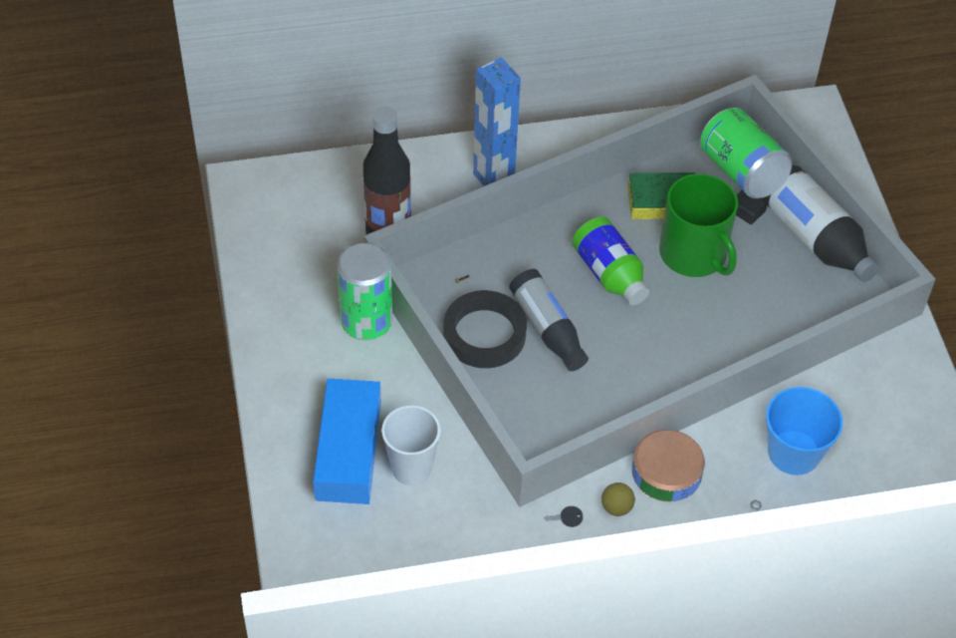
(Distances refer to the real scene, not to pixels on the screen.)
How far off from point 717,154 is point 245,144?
2.213 feet

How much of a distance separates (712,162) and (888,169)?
0.999m

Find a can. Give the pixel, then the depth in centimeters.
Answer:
[364, 291], 218.1 centimeters

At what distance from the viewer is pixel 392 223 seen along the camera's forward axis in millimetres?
2307

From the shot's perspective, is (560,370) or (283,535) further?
(560,370)

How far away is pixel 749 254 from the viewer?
236.0 centimetres

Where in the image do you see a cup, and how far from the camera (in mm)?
(411,443), 2156 mm

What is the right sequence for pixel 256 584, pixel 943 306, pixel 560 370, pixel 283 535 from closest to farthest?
1. pixel 283 535
2. pixel 560 370
3. pixel 256 584
4. pixel 943 306

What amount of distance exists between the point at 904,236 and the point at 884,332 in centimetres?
100.4

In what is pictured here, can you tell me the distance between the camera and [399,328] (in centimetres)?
228.1

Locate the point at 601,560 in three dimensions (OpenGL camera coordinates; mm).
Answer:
(104, -202, -1498)

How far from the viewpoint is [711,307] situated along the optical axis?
2.308 m

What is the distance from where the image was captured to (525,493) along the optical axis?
2111mm

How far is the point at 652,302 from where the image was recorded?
2310 millimetres

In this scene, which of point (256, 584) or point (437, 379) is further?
point (256, 584)

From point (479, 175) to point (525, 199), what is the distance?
85 mm

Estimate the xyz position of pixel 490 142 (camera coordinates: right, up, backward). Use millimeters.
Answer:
(16, 230, -2338)

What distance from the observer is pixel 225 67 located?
7.916 feet

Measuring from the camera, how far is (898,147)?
3.380m
